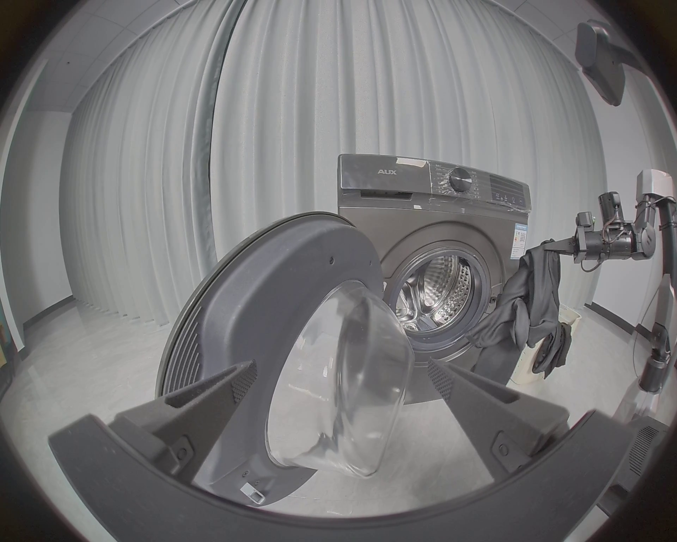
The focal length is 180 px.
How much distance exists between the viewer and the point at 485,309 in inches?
19.14

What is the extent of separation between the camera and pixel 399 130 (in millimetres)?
780

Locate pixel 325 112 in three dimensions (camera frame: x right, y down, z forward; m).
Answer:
(-0.061, -0.750, 0.701)

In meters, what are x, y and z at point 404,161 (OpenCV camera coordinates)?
(0.154, -0.255, 0.376)

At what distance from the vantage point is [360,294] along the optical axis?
10.11 inches

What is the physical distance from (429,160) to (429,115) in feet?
2.100

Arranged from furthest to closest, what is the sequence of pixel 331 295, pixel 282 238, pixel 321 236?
1. pixel 331 295
2. pixel 321 236
3. pixel 282 238

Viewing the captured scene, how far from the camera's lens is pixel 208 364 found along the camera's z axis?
100 mm

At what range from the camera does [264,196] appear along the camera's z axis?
0.801 metres

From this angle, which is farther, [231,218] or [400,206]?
[231,218]

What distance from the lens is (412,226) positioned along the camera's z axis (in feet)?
1.363

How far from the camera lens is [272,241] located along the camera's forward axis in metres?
0.143

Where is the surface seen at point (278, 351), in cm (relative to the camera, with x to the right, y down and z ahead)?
(-4.8, 6.6, 13.7)

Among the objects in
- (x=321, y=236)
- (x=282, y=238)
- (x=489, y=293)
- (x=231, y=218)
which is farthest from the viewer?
(x=231, y=218)

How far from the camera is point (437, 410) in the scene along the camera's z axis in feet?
1.853

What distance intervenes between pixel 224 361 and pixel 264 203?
0.851 metres

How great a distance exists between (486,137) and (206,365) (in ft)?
4.308

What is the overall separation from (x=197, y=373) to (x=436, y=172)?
533mm

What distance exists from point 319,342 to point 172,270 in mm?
1238

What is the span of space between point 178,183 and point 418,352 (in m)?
1.341

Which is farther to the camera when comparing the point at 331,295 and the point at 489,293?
the point at 489,293

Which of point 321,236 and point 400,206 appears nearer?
point 321,236

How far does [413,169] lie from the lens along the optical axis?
0.377 m
